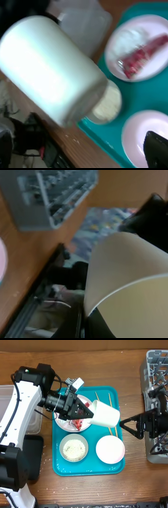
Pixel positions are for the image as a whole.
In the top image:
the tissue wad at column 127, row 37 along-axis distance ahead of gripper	37.0cm.
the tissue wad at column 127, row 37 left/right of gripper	Right.
